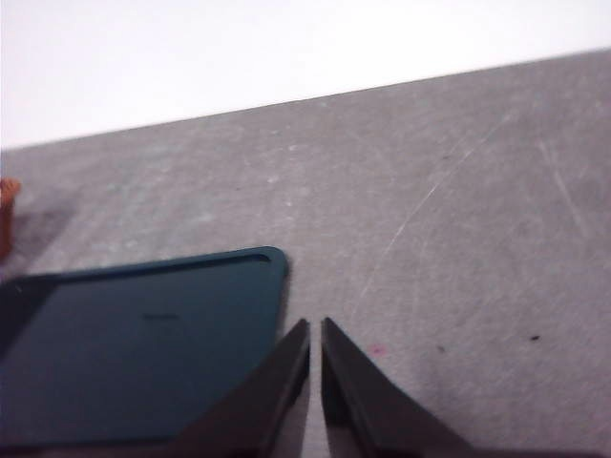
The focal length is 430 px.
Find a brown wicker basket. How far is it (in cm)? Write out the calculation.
Location: (10, 185)
Opposite edges: (10, 178), (10, 251)
Size in the image = 251 - 178 = 73 px
True size ≈ 7.6 cm
Distance = focal length * true size / size in the image = 430 * 7.6 / 73 = 44.8 cm
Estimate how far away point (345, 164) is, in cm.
48.3
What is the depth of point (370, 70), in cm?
68.2
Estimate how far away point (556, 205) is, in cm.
34.8
